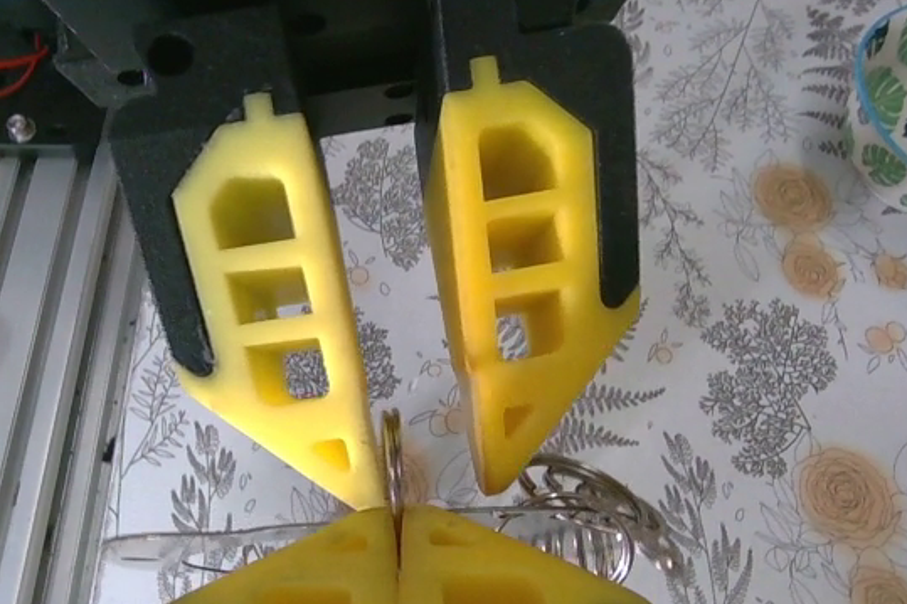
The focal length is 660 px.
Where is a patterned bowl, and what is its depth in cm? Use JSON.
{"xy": [882, 127], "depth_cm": 28.2}
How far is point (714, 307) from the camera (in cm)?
30.7
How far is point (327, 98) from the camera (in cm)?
12.6
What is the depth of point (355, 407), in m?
0.10
